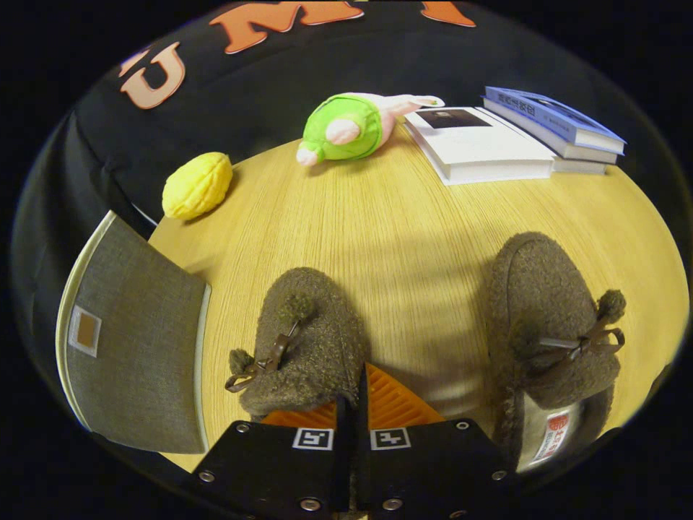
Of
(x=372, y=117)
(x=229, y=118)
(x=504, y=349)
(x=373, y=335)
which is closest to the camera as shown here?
(x=504, y=349)

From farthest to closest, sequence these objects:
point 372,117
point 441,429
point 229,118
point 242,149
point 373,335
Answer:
point 242,149
point 229,118
point 372,117
point 373,335
point 441,429

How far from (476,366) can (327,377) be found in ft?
0.353

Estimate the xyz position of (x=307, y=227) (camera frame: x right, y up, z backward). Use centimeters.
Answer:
(-4.7, 4.5, -28.5)

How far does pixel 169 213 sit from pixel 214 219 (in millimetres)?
106

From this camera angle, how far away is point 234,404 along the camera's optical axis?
0.167m

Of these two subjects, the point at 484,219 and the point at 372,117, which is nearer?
the point at 484,219

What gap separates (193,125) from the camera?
1.624 ft

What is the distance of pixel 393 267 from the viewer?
8.25 inches

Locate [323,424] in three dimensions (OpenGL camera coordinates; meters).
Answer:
(-0.011, -0.079, -0.077)

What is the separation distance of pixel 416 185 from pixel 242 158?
61.2cm

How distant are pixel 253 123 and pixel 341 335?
0.690 meters

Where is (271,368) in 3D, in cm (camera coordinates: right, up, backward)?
(-4.0, -6.5, -10.8)

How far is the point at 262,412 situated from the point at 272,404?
0.011 metres

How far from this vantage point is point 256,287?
0.252m

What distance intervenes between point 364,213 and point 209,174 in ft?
1.065

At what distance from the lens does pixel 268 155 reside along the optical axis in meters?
0.516

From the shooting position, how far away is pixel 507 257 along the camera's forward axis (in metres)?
0.125

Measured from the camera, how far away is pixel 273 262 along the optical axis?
0.879ft

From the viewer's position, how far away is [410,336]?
0.166 m

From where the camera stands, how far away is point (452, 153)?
238 mm

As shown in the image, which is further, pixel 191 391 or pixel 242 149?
pixel 242 149

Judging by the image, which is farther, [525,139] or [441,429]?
[525,139]
